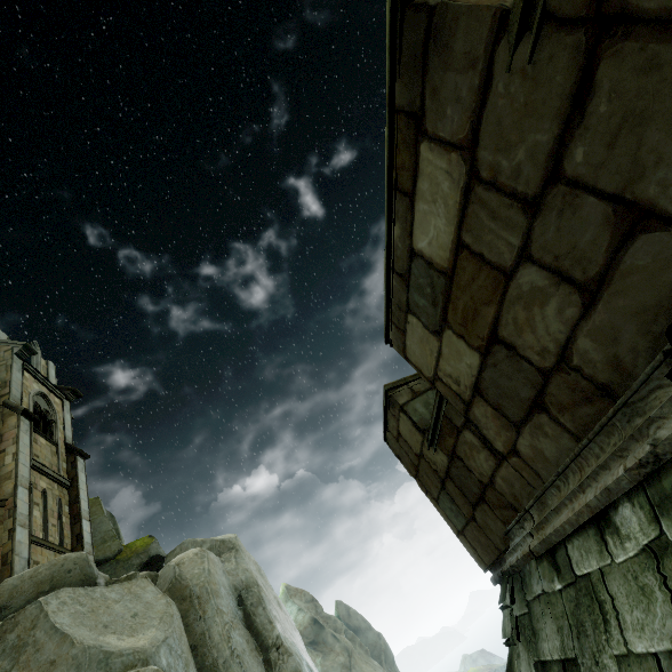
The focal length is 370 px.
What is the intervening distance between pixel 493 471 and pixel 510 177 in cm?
231

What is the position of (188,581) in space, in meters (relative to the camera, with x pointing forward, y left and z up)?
(13.48, 5.45, -9.03)

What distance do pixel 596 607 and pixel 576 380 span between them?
3.71ft

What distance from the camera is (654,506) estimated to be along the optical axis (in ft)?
4.70

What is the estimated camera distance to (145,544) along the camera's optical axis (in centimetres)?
1994

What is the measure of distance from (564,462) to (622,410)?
685 millimetres

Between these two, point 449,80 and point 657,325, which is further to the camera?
point 449,80

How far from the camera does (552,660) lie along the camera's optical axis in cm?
231

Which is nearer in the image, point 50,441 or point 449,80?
point 449,80

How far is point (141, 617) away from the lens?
35.2 feet

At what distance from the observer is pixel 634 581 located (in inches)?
61.2

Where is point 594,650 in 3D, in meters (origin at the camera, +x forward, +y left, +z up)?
(1.83, -1.29, -1.56)

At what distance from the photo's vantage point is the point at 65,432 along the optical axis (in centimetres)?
2029

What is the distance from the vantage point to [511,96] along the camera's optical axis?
60.1 inches

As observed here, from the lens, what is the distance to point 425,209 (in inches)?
91.1

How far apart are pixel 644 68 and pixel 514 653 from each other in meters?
3.77

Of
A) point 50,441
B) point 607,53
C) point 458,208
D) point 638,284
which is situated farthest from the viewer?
point 50,441

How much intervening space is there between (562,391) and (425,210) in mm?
1317

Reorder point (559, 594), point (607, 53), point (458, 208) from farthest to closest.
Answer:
point (559, 594) > point (458, 208) > point (607, 53)

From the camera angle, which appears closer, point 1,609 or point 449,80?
point 449,80

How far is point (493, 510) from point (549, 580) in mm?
1011

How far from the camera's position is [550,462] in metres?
2.34

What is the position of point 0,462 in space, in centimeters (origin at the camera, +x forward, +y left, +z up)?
(1464, 1350, -507)
